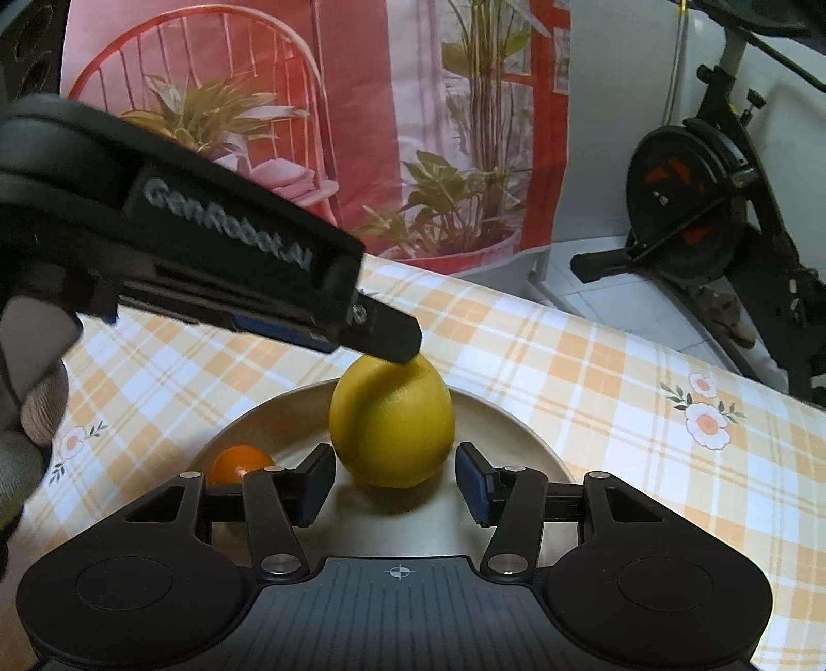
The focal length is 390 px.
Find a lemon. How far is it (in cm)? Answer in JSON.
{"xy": [391, 413], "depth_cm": 12.9}
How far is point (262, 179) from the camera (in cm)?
51.4
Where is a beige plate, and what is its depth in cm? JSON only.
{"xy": [426, 520], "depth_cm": 16.5}
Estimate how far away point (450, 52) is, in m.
0.472
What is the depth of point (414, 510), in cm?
16.9
